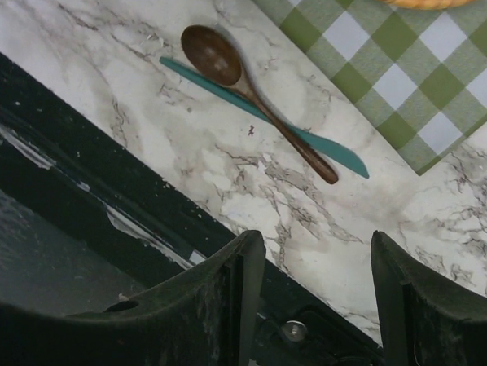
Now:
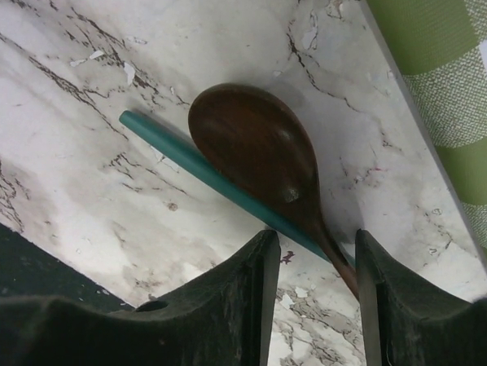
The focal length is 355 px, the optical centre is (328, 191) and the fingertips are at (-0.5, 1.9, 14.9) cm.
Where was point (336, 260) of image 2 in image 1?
[278, 125]
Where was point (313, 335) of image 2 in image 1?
[286, 196]
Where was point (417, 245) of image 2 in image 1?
[314, 103]
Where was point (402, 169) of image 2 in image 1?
[284, 55]
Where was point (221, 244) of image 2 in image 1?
[216, 129]
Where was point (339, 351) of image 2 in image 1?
[308, 210]
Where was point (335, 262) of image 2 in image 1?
[278, 126]
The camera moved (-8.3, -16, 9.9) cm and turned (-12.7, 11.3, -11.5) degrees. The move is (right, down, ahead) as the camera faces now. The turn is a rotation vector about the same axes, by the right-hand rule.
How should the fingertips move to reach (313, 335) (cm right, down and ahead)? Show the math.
In image 1: (286, 196)
Lens distortion: small
Corrected for the turn = (286, 196) rotated by (12.7, -11.3, 11.5) degrees = (219, 98)
Shift in y = 98 − 335 = -237 px
Pixels from centre = 98 − 191 = -93 px
Depth = (focal length × move down − pixels from centre × move ahead) / shift = (355 × (-16) − (-93) × 9.9) / (-237) = (-5680 − (-920.7)) / (-237) = -4759.3 / (-237) = 20.1 cm
Right of the camera = (x − centre x) × depth / focal length = (313 − 328) × 20.1 / 355 = -0.8 cm
Down from the camera = (y − centre y) × depth / focal length = (335 − 191) × 20.1 / 355 = 8.2 cm
From the fingertips = (right, down, depth) − fingertips = (-0.8, 8.2, 20.1) − (-0.5, 1.9, 14.9) = (-0.3, 6.3, 5.2) cm
Would the fingertips close on that exact spot? no
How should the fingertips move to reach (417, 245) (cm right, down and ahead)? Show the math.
In image 1: (314, 103)
Lens distortion: small
Corrected for the turn = (314, 103) rotated by (12.7, -11.3, 11.5) degrees = (267, 1)
Shift in y = 1 − 245 = -244 px
Pixels from centre = 1 − 191 = -190 px
Depth = (focal length × move down − pixels from centre × move ahead) / shift = (355 × (-16) − (-190) × 9.9) / (-244) = (-5680 − (-1881)) / (-244) = -3799 / (-244) = 15.6 cm
Right of the camera = (x − centre x) × depth / focal length = (417 − 328) × 15.6 / 355 = 3.9 cm
Down from the camera = (y − centre y) × depth / focal length = (245 − 191) × 15.6 / 355 = 2.4 cm
From the fingertips = (right, down, depth) − fingertips = (3.9, 2.4, 15.6) − (-0.5, 1.9, 14.9) = (4.4, 0.5, 0.7) cm
Would the fingertips close on that exact spot? maybe
